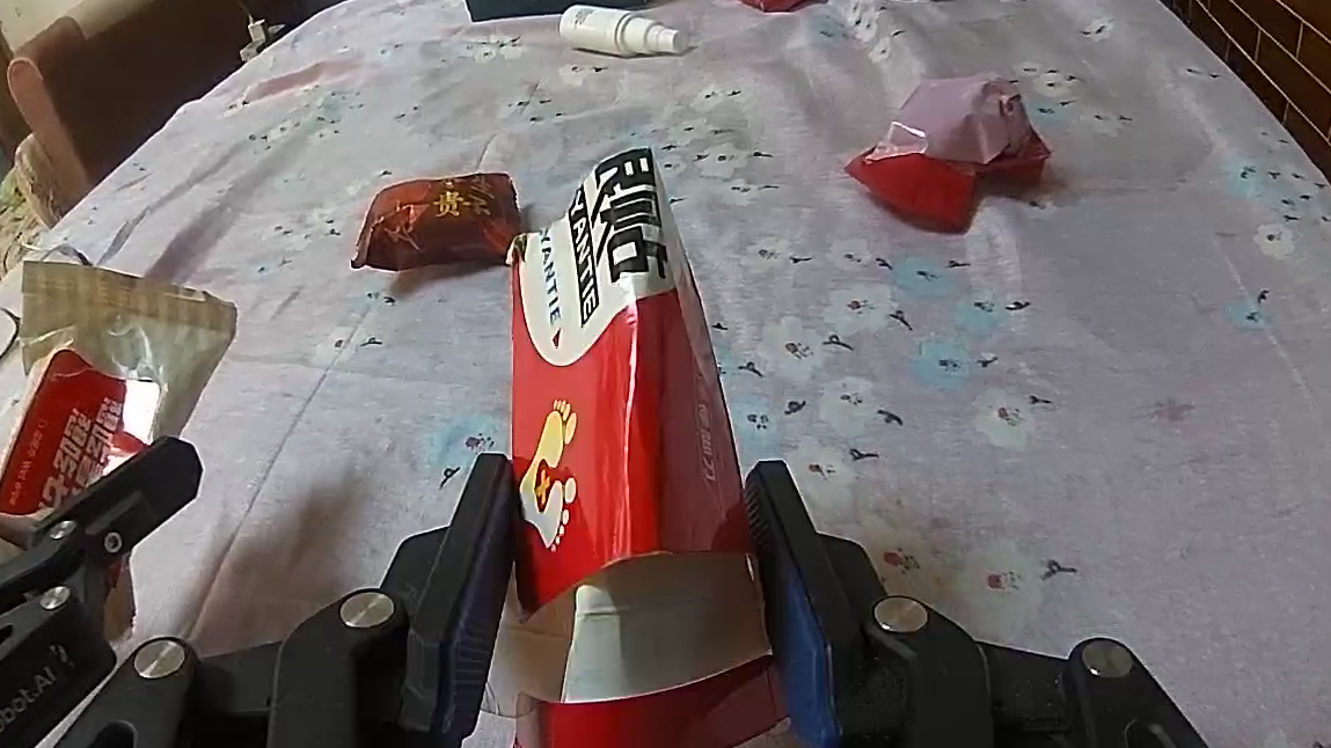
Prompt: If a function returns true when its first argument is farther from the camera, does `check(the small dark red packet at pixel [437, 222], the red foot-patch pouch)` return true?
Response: Yes.

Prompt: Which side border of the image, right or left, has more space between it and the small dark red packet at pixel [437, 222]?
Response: Right.

